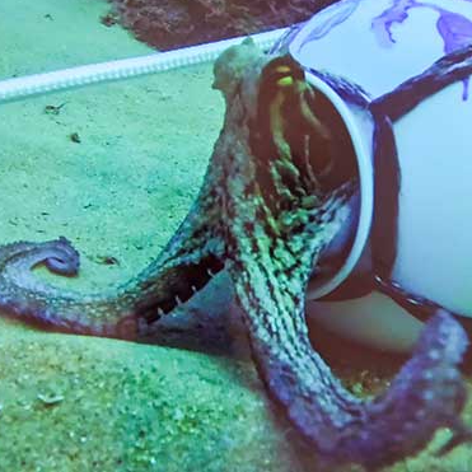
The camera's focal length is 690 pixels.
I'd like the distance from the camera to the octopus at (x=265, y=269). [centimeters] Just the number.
33
